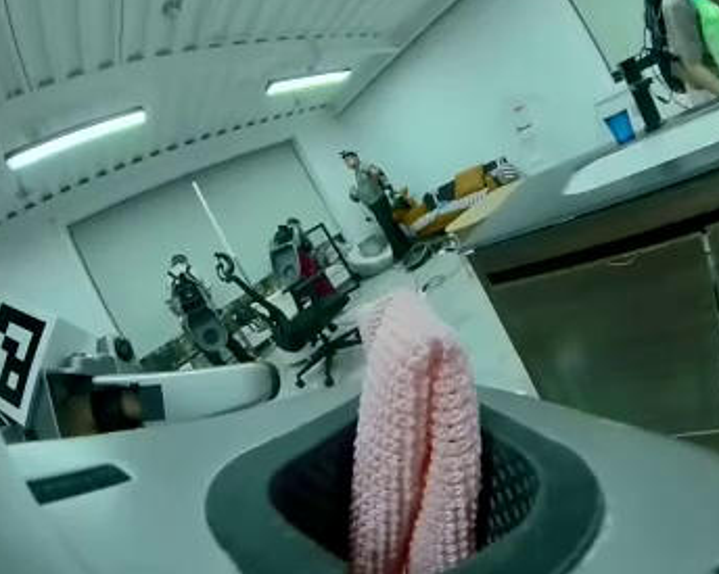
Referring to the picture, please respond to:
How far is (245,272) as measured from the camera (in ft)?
14.36

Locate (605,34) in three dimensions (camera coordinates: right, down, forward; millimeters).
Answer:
(2567, -2613, 2028)

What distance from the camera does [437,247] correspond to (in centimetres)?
374.0

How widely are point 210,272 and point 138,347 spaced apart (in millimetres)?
1301

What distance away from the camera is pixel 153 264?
3809mm

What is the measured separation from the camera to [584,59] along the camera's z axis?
2.30m

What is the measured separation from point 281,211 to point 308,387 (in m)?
3.04

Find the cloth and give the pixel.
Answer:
(416, 468)

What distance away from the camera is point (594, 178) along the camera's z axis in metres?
0.46

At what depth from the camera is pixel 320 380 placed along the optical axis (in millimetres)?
2335

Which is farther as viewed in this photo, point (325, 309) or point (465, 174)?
point (465, 174)

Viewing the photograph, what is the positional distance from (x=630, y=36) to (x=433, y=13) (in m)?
2.39

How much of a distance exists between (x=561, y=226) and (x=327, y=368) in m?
2.02

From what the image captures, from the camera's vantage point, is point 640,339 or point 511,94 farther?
point 511,94

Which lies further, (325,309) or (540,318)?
(325,309)

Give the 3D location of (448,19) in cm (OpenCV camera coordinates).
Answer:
(104.7, -339.5, 301.5)

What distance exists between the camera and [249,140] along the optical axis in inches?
170.30

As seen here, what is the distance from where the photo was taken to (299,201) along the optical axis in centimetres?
480.3
